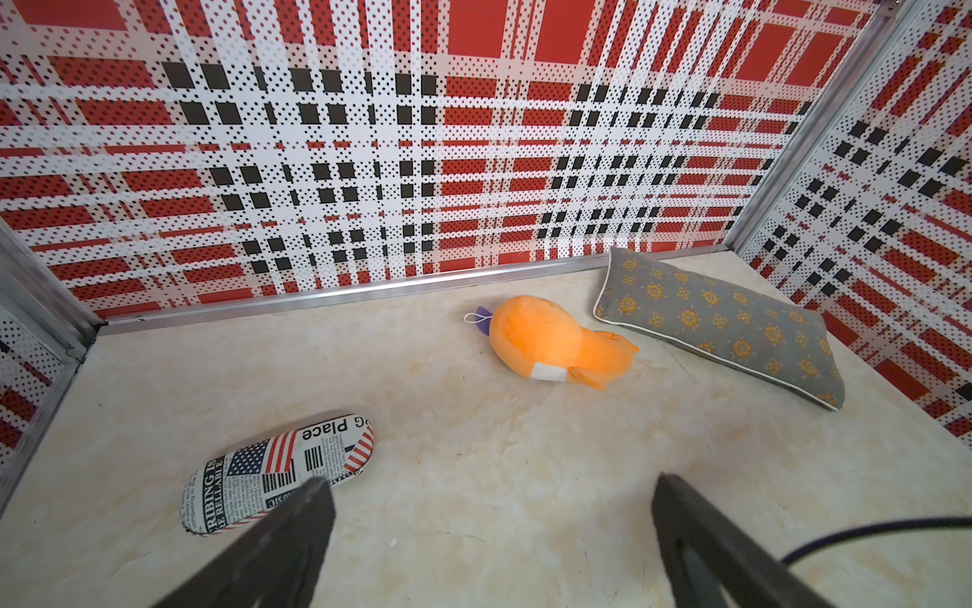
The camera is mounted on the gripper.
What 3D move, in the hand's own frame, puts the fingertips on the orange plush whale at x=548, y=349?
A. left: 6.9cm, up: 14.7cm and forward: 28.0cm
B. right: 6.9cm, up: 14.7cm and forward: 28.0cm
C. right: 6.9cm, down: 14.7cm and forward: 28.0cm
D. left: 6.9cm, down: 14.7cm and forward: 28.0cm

C.

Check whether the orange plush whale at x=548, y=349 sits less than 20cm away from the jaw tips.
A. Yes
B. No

B.

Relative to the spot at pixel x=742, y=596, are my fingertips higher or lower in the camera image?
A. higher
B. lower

A.

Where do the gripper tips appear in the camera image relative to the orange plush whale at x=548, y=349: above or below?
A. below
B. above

A.

